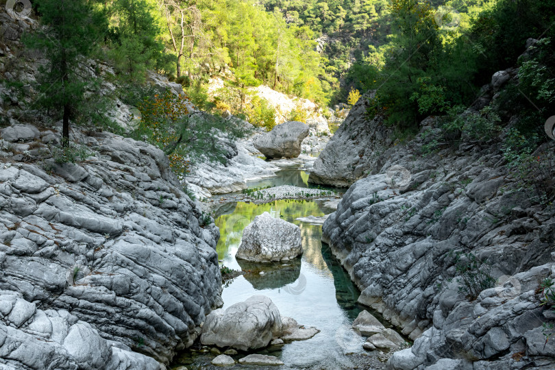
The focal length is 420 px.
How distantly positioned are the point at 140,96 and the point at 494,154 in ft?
45.5

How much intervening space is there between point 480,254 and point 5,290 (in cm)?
833

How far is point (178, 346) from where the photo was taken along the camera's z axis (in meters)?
8.98

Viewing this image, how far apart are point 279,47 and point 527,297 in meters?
59.6

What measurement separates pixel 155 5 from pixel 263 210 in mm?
21664

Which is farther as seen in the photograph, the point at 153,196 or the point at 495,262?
the point at 153,196

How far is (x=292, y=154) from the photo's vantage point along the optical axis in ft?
131

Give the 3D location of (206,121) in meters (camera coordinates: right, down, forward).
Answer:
(-2.81, -2.52, 16.58)

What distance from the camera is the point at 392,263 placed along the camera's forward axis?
11.5 m

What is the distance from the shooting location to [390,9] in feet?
78.5

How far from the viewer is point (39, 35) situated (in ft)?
31.8

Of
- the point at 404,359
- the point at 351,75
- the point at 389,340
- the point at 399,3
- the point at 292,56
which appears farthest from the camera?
the point at 292,56

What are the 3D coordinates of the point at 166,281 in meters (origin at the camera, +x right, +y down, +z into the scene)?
(-2.36, 2.06, 8.89)

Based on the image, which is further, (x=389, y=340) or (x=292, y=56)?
(x=292, y=56)

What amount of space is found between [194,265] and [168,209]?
186 cm

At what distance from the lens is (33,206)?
25.4 ft

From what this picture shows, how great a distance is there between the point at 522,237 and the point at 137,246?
7.55 m

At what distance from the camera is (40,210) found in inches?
308

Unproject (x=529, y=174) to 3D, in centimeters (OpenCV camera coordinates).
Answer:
(510, -22, 846)

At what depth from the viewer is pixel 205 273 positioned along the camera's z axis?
10.8m

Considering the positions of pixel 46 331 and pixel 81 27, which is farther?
pixel 81 27

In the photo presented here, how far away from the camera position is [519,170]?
28.6 feet

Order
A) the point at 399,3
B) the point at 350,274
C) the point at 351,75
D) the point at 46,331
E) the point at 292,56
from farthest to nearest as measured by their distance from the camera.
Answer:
the point at 292,56 → the point at 351,75 → the point at 399,3 → the point at 350,274 → the point at 46,331
